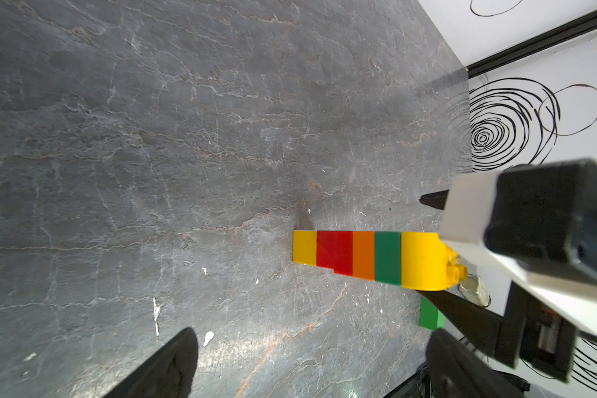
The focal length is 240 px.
- forward fingertip travel left to the green brick at (386, 240): 7 centimetres
- the green brick at (386, 240) left/right of gripper: Right
